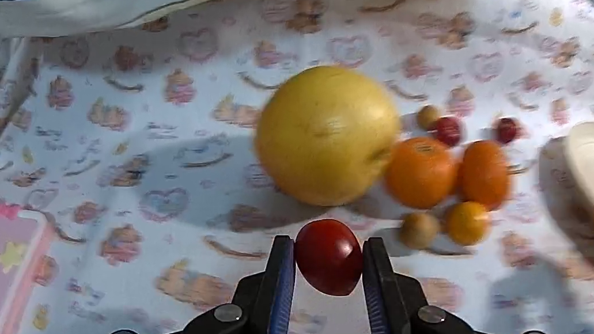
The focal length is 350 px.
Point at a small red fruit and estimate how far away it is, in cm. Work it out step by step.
Location: (329, 258)
Edges: (328, 219), (328, 295)
Size in pixels = 295 − 219 = 76 px
Real size ≈ 2.7 cm
Distance from the camera = focal length × real size ÷ size in pixels = 350 × 2.7 ÷ 76 = 12.4 cm
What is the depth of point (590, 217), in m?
0.231
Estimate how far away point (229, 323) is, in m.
0.070
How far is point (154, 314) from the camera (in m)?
0.165
